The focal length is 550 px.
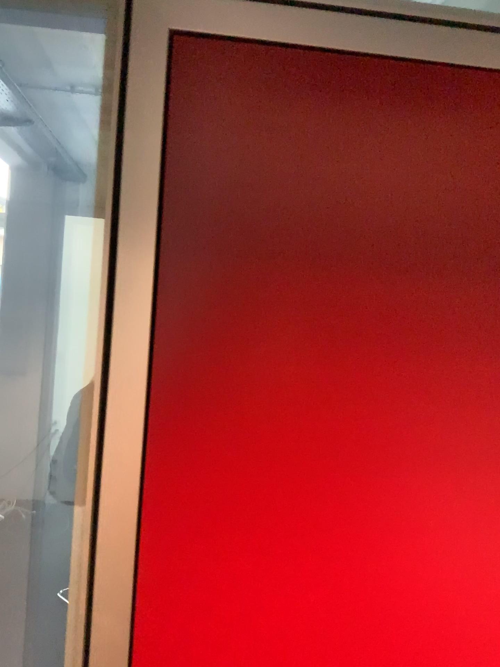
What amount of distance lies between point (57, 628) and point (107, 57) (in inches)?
130

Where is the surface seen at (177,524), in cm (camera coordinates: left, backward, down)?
(9, -73, 26)

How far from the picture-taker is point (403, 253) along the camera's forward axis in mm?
751

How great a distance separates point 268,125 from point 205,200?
13 cm

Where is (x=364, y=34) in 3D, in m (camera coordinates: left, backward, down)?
(-0.16, -0.75, -0.39)

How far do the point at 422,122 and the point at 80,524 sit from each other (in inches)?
27.7

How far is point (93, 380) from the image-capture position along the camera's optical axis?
2.34 ft

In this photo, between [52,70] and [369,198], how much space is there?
281 cm

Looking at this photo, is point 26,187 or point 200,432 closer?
point 200,432

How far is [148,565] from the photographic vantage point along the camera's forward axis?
73 cm

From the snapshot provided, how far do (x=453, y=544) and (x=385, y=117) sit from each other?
593mm

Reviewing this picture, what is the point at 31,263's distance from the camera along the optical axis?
7.45ft

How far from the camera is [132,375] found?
2.35ft

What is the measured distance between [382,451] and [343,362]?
0.44 ft

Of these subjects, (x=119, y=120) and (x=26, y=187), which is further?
(x=26, y=187)

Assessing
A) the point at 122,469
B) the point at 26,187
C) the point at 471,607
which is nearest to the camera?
the point at 122,469

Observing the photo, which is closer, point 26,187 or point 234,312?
point 234,312

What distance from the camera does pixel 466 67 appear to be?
29.9 inches

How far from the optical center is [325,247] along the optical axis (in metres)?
0.74

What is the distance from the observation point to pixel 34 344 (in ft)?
7.44

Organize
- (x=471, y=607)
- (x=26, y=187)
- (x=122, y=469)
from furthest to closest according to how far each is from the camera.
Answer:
(x=26, y=187) → (x=471, y=607) → (x=122, y=469)

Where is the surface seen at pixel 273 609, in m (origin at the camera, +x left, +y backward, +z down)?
(-0.03, -0.74, 0.38)

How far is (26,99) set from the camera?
11.0 feet
